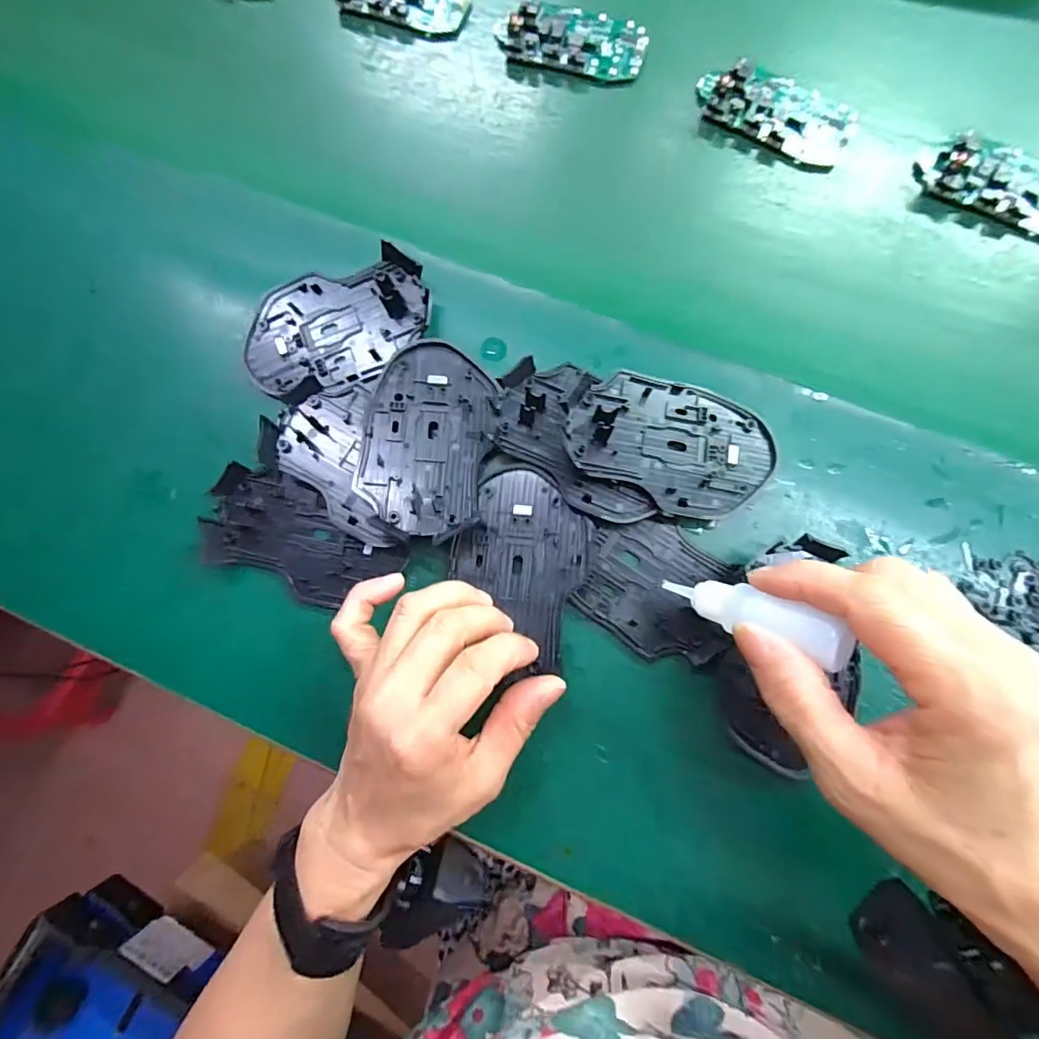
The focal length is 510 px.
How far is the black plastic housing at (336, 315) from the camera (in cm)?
29.9
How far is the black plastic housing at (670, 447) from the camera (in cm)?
27.5
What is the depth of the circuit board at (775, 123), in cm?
31.2
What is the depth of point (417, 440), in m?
0.28
